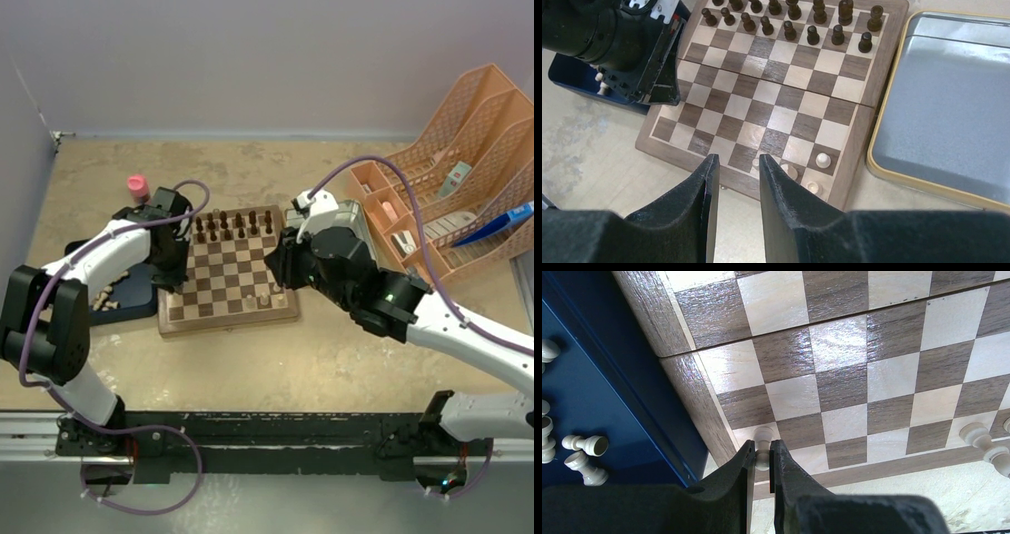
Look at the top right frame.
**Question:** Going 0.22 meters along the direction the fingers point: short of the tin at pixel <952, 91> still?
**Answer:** No

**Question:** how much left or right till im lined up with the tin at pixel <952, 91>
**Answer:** Close to 0.24 meters right.

